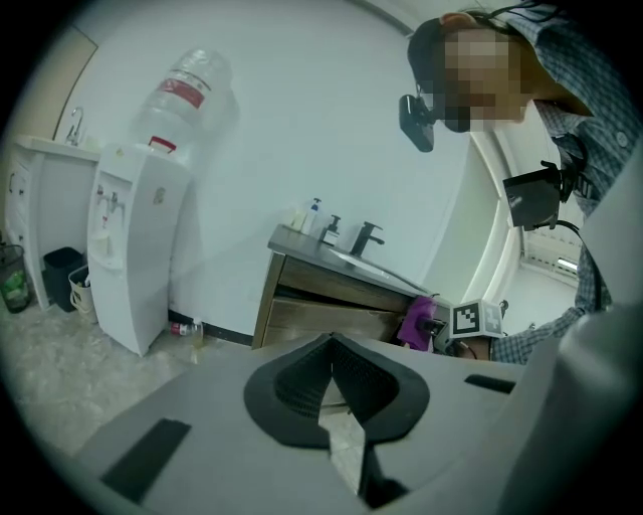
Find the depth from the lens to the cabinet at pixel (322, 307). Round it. Somewhere near 12 inches.
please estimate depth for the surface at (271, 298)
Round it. Depth: 10 inches.
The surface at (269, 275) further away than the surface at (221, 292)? No
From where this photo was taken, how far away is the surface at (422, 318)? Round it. I'd estimate 13 inches.
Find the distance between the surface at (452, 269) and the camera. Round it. 48 inches from the camera.
